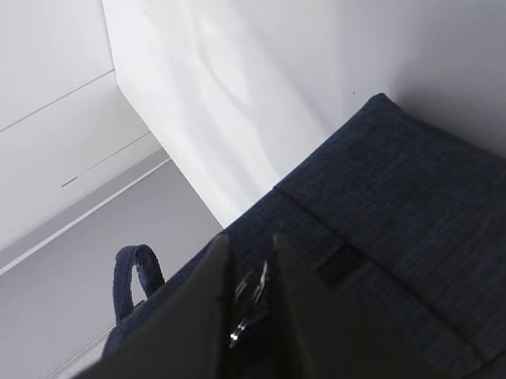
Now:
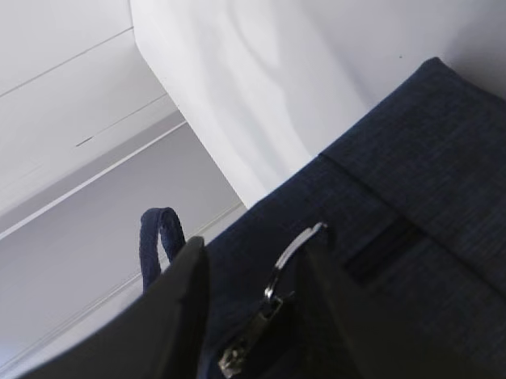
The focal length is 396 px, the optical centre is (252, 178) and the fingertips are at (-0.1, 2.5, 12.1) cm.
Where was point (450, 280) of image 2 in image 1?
[390, 301]
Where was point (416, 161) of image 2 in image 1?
[360, 190]
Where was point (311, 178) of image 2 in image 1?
[265, 210]
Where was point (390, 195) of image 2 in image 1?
[335, 223]
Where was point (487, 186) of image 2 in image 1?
[425, 210]
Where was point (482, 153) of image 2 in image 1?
[420, 180]
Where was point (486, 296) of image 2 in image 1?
[423, 315]
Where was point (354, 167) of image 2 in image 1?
[303, 198]
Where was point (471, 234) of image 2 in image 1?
[409, 256]
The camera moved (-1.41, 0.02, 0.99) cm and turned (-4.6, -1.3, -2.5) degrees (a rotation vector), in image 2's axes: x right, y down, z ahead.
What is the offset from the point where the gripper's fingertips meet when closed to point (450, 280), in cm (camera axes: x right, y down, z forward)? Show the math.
Match in image 1: (390, 301)
Lens distortion: small
Corrected for the turn = (390, 301) rotated by (4.6, 1.3, 2.5) degrees = (392, 274)
Disparity in x = 392 - 450 = -58 px
Pixels from centre = 392 - 252 = 140 px
Depth = (focal length × move right - pixels from centre × move ahead) / disparity = (396 × (-1.41) - 140 × 0.99) / (-58) = (-558.36 - 138.6) / (-58) = -696.96 / (-58) = 12.0 cm
Right of the camera = (x - centre x) × depth / focal length = (450 - 252) × 12.0 / 396 = 6.0 cm
Down from the camera = (y - centre y) × depth / focal length = (280 - 178) × 12.0 / 396 = 3.1 cm
From the fingertips = (right, down, depth) - fingertips = (6.0, 3.1, 12.0) - (-0.1, 2.5, 12.1) = (6.1, 0.6, -0.1) cm
Between the fingers? no
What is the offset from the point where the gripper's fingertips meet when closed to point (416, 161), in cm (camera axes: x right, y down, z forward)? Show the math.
Match in image 1: (360, 190)
Lens distortion: small
Corrected for the turn = (360, 190) rotated by (4.6, 1.3, 2.5) degrees = (370, 163)
Disparity in x = 370 - 416 = -46 px
Pixels from centre = 370 - 252 = 118 px
Depth = (focal length × move right - pixels from centre × move ahead) / disparity = (396 × (-1.41) - 118 × 0.99) / (-46) = (-558.36 - 116.82) / (-46) = -675.18 / (-46) = 14.7 cm
Right of the camera = (x - centre x) × depth / focal length = (416 - 252) × 14.7 / 396 = 6.1 cm
Down from the camera = (y - centre y) × depth / focal length = (161 - 178) × 14.7 / 396 = -0.6 cm
From the fingertips = (right, down, depth) - fingertips = (6.1, -0.6, 14.7) - (-0.1, 2.5, 12.1) = (6.2, -3.1, 2.6) cm
Between the fingers? no
